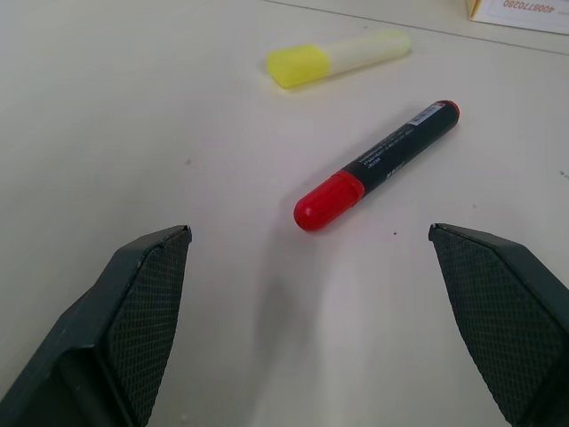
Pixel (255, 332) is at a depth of 5.2 inches.
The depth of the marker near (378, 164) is 6.5 inches.
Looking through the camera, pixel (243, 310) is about 5.3 inches away.
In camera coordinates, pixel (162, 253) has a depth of 3.1 inches.
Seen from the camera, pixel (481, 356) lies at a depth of 3.1 inches.
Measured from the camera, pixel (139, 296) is 2.6 inches away.
